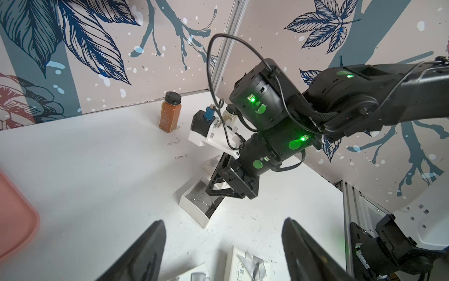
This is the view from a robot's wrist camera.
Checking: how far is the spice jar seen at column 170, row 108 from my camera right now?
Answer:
Roughly 42.9 cm from the viewpoint.
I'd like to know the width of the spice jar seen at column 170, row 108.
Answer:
That'd be about 4.9 cm.
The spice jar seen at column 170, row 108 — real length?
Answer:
I'd guess 11.1 cm.
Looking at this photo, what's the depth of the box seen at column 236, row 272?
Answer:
About 25.0 cm.
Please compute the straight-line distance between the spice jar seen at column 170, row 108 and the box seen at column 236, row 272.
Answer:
approx 36.5 cm
